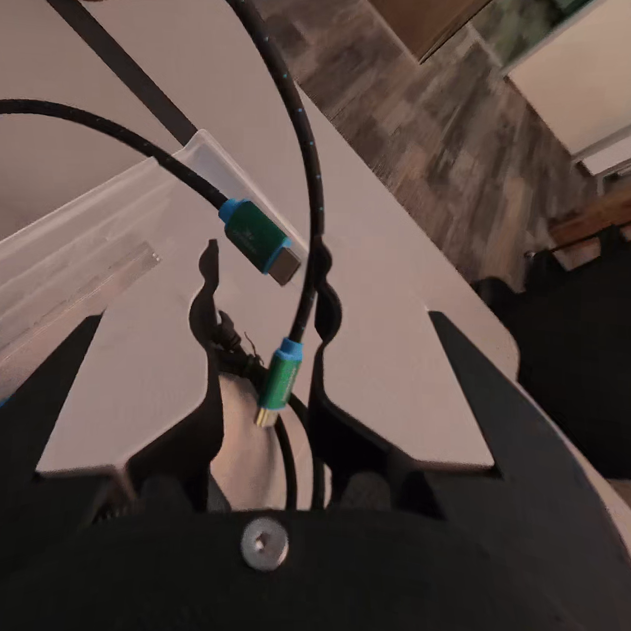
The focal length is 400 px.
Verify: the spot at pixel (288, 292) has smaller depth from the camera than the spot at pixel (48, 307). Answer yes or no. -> no
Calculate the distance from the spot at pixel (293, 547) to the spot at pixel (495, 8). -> 496 centimetres
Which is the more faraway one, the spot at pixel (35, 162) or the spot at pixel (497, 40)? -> the spot at pixel (497, 40)
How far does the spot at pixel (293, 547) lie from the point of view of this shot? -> 5 centimetres
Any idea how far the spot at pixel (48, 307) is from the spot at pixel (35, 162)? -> 10 centimetres
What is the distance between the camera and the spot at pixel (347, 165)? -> 42 centimetres
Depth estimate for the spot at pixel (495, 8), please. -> 364 centimetres
